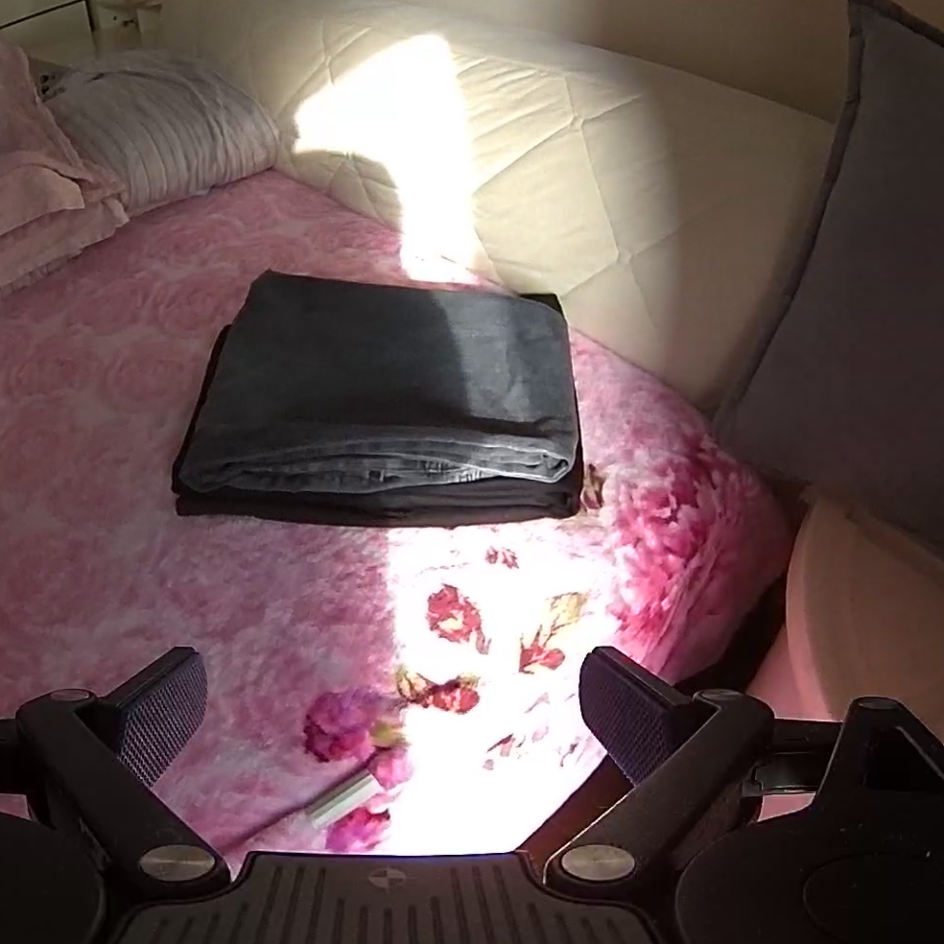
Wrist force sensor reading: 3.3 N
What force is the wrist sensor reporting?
The wrist sensor is reporting a force of 3.3 N.
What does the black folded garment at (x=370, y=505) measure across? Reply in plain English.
34.4 cm wide.
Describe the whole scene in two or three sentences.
A neat stack of dark folded clothes lies on a bed with a pink floral cover, with pillows and cushions around the edges. A bright band of sunlight falls across the bed and the cream quilted surface behind it. The black jaws of a gripper show at the bottom of the view.
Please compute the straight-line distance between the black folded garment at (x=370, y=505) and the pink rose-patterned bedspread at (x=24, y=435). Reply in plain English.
That's roughly 42.0 cm.
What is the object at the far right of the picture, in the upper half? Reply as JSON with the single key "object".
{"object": "dark grey cushion"}
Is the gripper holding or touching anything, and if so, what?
No, the gripper's jaws are open and nothing is between them.
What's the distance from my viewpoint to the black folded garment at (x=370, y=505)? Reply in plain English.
58.7 cm from the camera.
